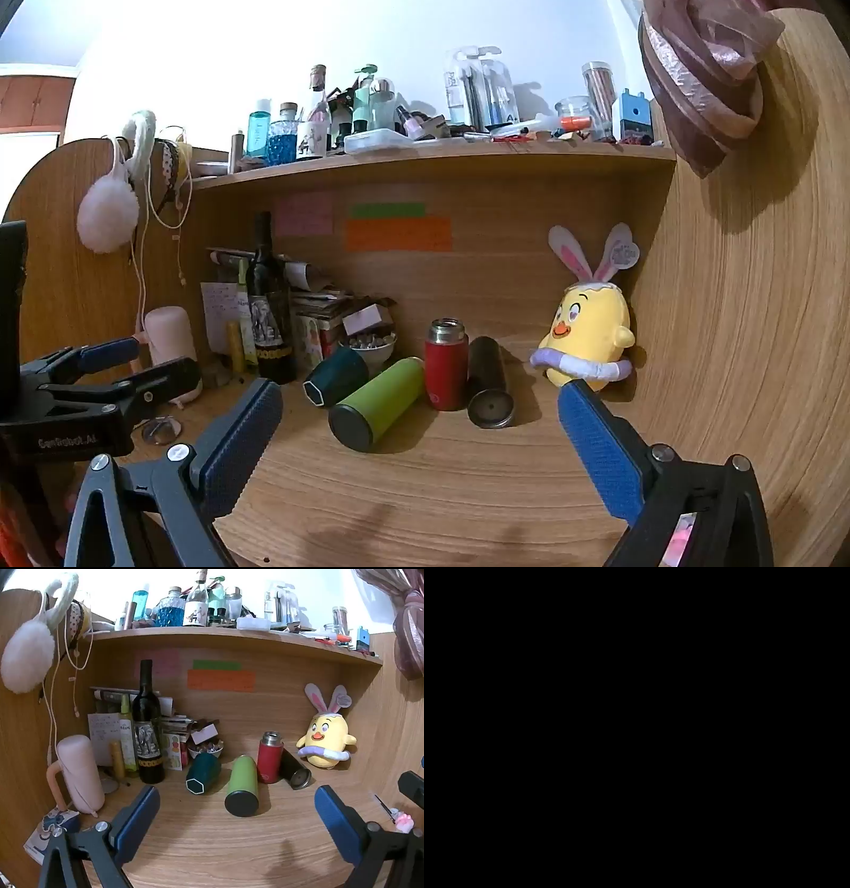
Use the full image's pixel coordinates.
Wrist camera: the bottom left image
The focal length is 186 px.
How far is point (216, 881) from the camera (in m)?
0.202
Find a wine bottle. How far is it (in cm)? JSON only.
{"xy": [147, 726], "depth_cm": 37.4}
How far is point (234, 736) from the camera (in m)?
0.618
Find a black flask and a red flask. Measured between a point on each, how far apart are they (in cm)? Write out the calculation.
Black flask: pixel (295, 769), depth ~ 43.5 cm
Red flask: pixel (269, 757), depth ~ 44.6 cm
Difference across the image ~ 7.0 cm
Depth difference = 44.6 - 43.5 = 1.1 cm
Total distance = sqrt(difference across the image**2 + depth difference**2) = sqrt(7.0**2 + 1.1**2) = 7.1 cm
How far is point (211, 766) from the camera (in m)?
0.423
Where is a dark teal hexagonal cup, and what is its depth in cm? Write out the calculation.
Location: (203, 773)
Opposite edges: (193, 794), (213, 754)
Apparent size = sqrt((213 - 193)**2 + (794 - 754)**2) = 45 px
True size ~ 10.6 cm
Distance = focal length * true size / apparent size = 186 * 10.6 / 45 = 43.8 cm
